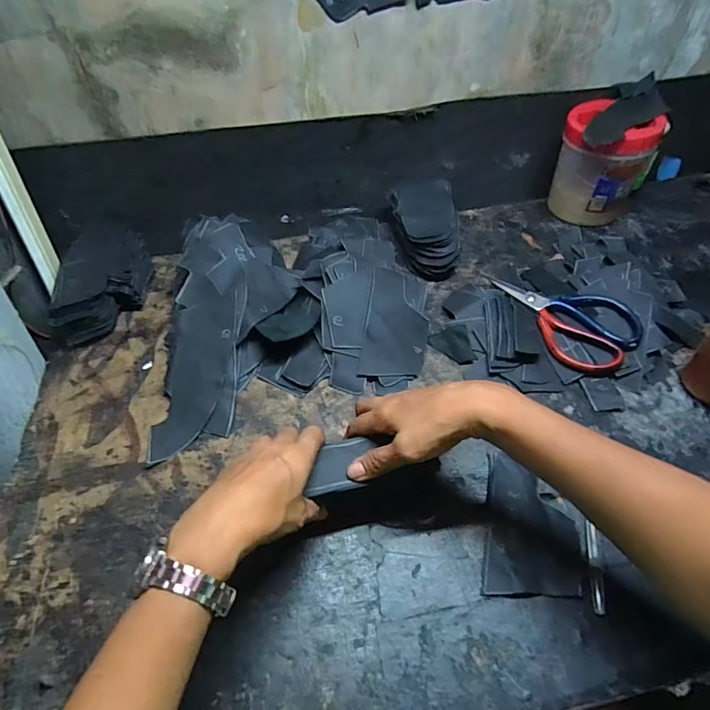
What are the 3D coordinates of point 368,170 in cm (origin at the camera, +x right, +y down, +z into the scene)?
(2.0, -28.1, 67.8)

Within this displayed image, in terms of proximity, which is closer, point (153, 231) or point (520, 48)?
point (520, 48)

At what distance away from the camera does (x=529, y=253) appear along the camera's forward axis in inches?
25.39

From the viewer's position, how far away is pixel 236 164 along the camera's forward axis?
653 mm

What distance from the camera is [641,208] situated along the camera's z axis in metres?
0.707

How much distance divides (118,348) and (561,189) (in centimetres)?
66.0

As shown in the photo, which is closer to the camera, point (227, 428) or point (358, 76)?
point (227, 428)

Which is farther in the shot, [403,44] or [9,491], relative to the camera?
[403,44]

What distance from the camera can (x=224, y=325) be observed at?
508 mm

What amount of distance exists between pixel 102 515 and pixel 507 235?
24.87 inches

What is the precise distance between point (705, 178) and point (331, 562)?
0.853m

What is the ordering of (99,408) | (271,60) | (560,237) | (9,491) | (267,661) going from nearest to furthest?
(267,661) → (9,491) → (99,408) → (271,60) → (560,237)

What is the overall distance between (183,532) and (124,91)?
566 mm

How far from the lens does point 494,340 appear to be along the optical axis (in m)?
0.510

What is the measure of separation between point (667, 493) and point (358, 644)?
245mm

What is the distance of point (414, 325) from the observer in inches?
20.47

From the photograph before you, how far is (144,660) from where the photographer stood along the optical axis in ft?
0.758

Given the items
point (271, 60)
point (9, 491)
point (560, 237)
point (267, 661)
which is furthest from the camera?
point (560, 237)

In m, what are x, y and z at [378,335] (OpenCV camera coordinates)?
(0.027, -0.022, 0.508)

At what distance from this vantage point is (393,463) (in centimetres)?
34.9

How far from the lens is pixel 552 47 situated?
0.612 m

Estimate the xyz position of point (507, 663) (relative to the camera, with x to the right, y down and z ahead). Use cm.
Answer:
(11.4, 23.1, 33.2)

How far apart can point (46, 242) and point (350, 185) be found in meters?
0.432
